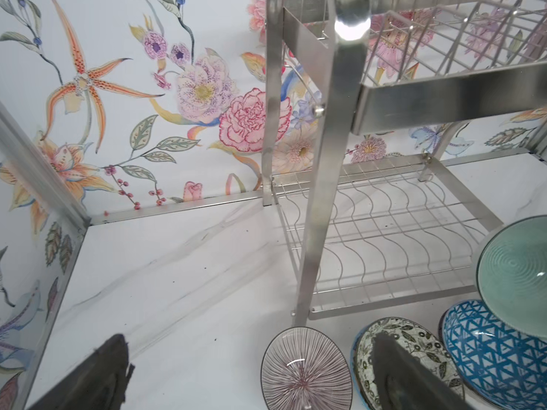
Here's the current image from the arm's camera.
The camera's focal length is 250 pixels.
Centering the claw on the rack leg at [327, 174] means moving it 6 centimetres to the right and 2 centimetres up.
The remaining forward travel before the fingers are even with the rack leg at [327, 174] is 12 centimetres.
